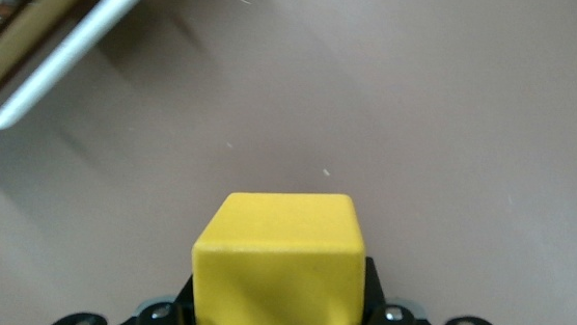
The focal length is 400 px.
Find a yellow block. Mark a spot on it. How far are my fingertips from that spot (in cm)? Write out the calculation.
Where the fingertips would meet: at (290, 278), depth: about 16.4 cm
Yellow block: at (278, 260), depth: about 11.6 cm
Forward = object depth - fingertip depth = 11.6 - 16.4 = -4.8 cm
Right of the fingertips: about 0.0 cm
Down from the fingertips: about -2.3 cm
Distance = sqrt(forward^2 + right^2 + down^2) = sqrt((-4.8)^2 + 0.0^2 + (-2.3)^2) = 5.3 cm
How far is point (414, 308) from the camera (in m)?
0.426
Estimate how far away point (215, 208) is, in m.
0.423
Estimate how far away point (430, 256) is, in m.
0.424
